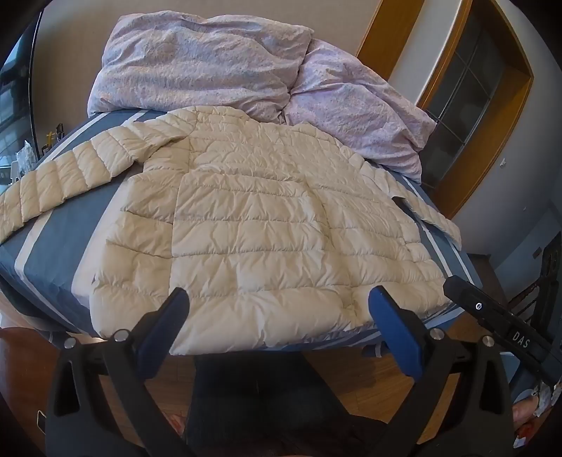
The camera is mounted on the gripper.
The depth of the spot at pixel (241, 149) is 0.386 meters.
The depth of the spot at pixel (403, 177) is 0.716 meters.
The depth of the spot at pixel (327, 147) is 0.561 meters.
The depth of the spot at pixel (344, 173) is 0.472 meters.
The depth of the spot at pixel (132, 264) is 0.181 meters.
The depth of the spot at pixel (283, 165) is 0.388 meters.
